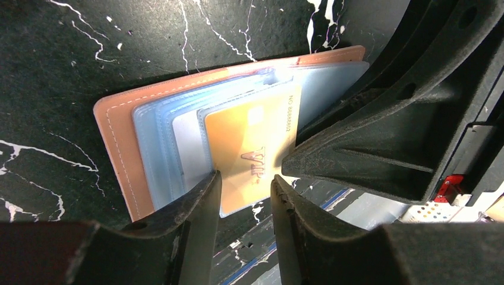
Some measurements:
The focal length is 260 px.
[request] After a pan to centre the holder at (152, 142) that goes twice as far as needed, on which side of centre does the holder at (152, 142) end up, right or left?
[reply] right
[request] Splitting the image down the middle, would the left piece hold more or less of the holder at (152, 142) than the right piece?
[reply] more
